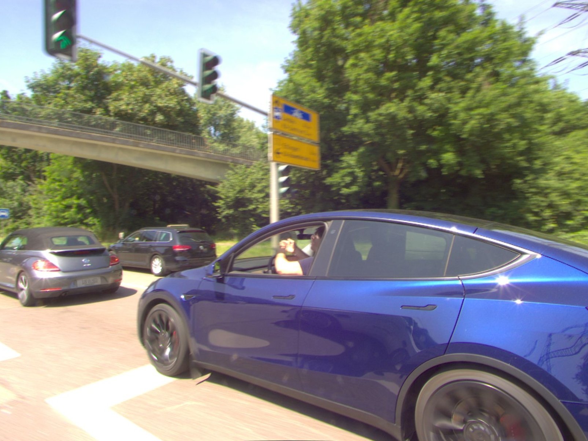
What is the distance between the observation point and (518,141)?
1469 centimetres

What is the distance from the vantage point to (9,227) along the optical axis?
3400cm

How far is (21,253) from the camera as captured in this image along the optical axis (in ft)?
23.5

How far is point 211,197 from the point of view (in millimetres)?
41268

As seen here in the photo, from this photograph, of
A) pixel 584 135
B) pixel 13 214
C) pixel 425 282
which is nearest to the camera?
pixel 425 282

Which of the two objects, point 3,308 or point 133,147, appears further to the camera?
point 133,147

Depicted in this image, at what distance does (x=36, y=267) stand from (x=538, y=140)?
2185 cm

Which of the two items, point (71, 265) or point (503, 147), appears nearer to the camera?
point (71, 265)

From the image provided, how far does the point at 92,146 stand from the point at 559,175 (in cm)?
2369

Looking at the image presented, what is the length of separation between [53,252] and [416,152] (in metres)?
15.5

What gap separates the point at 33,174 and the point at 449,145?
35833 millimetres

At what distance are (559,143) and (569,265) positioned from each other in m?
20.6

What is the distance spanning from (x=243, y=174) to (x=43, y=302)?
1701 centimetres

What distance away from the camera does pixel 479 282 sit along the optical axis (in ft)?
11.1

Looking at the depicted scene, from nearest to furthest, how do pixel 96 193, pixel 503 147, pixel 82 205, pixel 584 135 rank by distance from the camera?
1. pixel 503 147
2. pixel 584 135
3. pixel 96 193
4. pixel 82 205

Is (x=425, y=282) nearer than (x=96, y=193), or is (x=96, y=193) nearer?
(x=425, y=282)

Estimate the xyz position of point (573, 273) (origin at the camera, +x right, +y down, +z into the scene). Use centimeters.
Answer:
(145, 27, 190)

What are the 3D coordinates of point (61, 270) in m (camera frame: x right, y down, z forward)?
(-4.28, 0.88, 6.55)

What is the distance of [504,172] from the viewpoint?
18.2 m

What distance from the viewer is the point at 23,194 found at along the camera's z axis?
116 ft

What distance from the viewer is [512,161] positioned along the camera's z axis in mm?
15266

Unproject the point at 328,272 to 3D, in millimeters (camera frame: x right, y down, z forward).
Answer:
(267, 384, 2791)

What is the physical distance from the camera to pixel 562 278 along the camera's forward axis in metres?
1.93
